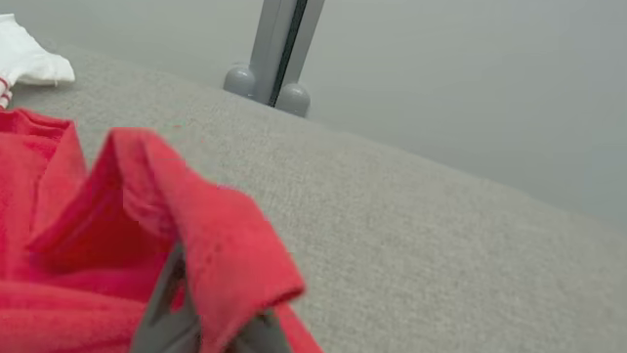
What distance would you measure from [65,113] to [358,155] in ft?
0.568

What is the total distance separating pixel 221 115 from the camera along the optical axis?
0.946ft

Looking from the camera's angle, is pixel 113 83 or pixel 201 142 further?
pixel 113 83

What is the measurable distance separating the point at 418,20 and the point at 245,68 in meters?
0.198

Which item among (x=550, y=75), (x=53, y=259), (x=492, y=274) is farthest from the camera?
(x=550, y=75)

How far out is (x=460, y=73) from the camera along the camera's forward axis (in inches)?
21.72

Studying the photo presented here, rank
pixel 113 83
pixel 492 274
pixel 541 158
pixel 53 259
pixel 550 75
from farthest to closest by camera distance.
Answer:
pixel 541 158
pixel 550 75
pixel 113 83
pixel 492 274
pixel 53 259

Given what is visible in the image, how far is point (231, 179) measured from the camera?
235 millimetres

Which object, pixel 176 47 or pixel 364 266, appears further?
pixel 176 47

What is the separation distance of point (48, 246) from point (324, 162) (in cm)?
17.1

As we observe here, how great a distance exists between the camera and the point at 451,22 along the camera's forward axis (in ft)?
1.729

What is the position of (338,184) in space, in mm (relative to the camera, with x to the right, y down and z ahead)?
(13, 5, 267)

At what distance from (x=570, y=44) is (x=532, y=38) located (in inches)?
1.33

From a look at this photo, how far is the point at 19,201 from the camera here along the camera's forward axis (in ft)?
0.527

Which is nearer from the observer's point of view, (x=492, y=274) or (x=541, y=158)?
(x=492, y=274)

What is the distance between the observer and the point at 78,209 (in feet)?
0.427

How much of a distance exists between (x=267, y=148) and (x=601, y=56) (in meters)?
0.395

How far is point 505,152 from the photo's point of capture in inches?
23.26

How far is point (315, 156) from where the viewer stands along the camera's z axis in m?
0.285

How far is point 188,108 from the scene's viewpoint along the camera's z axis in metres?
0.285

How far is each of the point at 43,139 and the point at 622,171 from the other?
1.917 ft

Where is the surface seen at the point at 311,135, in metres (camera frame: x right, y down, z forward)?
(-0.002, -0.026, 0.311)

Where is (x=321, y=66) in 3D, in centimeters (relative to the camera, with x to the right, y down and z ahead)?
(0.7, -12.5, 57.7)
